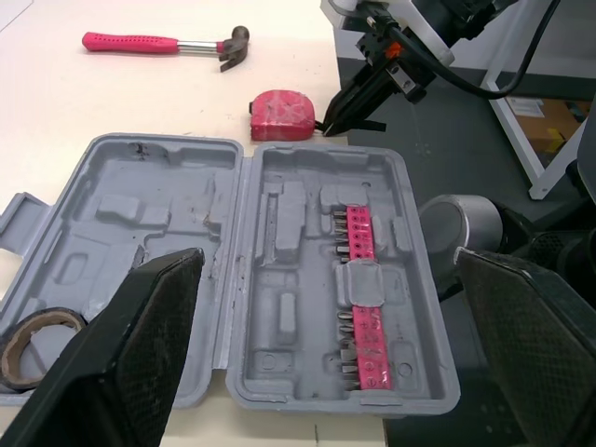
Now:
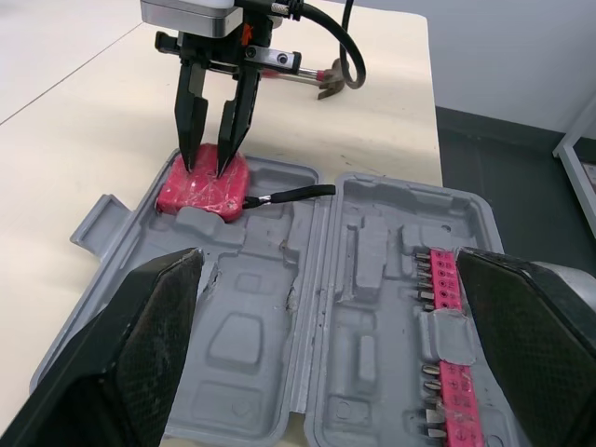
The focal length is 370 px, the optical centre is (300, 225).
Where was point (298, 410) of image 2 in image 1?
[220, 366]
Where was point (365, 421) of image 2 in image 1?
[288, 368]
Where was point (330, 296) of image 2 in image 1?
[248, 262]
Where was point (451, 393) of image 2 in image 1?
[361, 332]
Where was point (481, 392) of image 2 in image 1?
[394, 328]
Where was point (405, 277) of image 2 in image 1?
[325, 235]
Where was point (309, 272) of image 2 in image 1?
[230, 242]
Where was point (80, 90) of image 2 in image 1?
out of view
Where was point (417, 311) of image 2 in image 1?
[335, 265]
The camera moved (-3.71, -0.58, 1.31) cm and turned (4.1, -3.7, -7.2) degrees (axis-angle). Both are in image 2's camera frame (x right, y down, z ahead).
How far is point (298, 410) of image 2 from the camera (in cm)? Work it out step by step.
Same point in image 1: (220, 366)
Lens distortion: small
With the camera's turn undone = (220, 366) rotated by (-4.1, 3.7, 7.2) degrees = (224, 385)
Disparity in x = 224 - 298 = -74 px
Pixels from centre = 224 - 300 = -76 px
Depth = (focal length * move right - pixels from centre * move ahead) / disparity = (370 * (-3.71) - (-76) * 1.31) / (-74) = (-1372.7 - (-99.56)) / (-74) = -1273.14 / (-74) = 17.2 cm
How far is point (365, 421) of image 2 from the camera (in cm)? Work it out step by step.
Same point in image 1: (288, 368)
Lens distortion: small
With the camera's turn undone = (288, 368) rotated by (-4.1, 3.7, 7.2) degrees = (292, 398)
Disparity in x = 292 - 365 = -73 px
Pixels from centre = 292 - 300 = -8 px
Depth = (focal length * move right - pixels from centre * move ahead) / disparity = (370 * (-3.71) - (-8) * 1.31) / (-73) = (-1372.7 - (-10.48)) / (-73) = -1362.22 / (-73) = 18.7 cm
